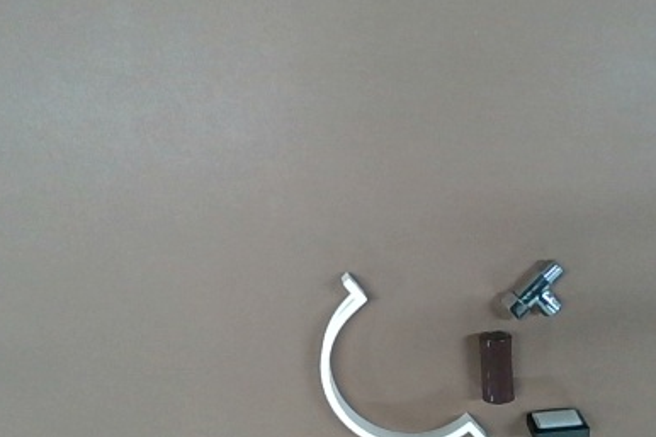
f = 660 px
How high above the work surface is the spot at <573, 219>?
0.000 metres.
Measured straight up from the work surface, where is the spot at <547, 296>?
0.016 metres.
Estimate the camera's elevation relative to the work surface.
0.586 metres.
